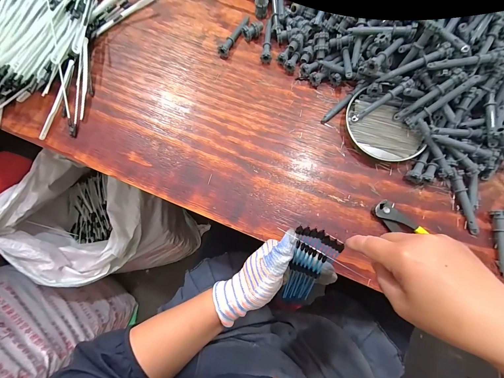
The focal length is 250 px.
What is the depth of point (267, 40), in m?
0.435
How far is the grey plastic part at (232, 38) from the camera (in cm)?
44.3
